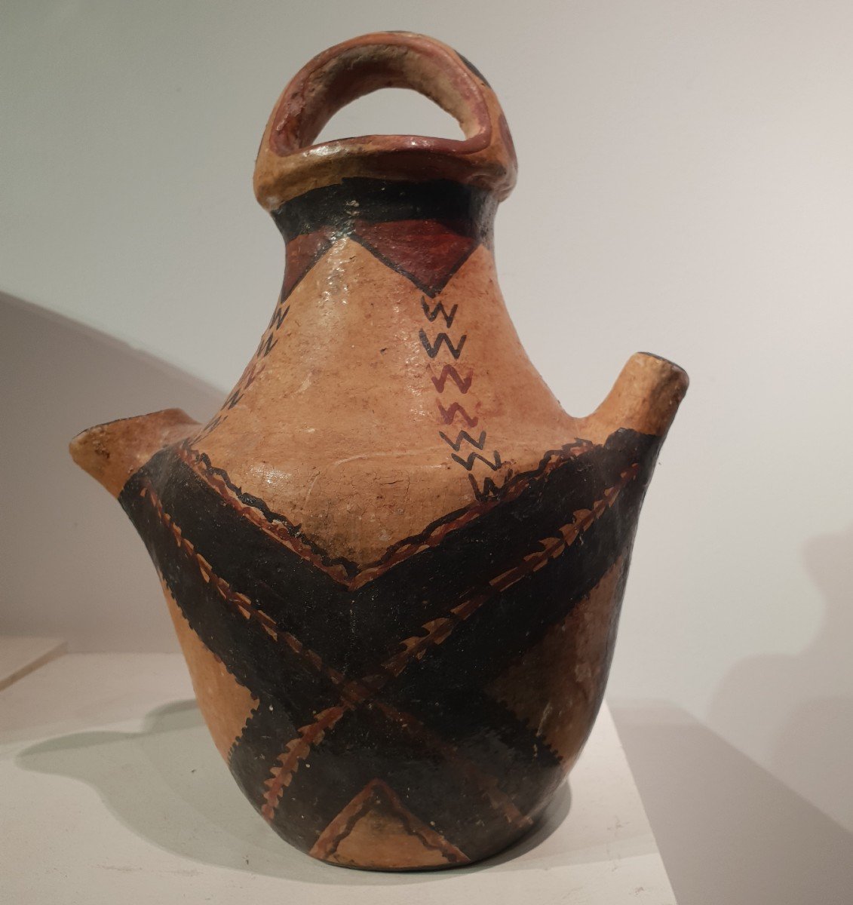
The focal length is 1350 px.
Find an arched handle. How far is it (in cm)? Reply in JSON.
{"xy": [383, 151], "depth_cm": 49.9}
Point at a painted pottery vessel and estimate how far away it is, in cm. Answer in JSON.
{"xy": [395, 495], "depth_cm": 46.4}
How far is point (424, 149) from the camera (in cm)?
50.0
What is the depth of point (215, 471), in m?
0.491
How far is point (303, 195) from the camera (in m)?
0.522
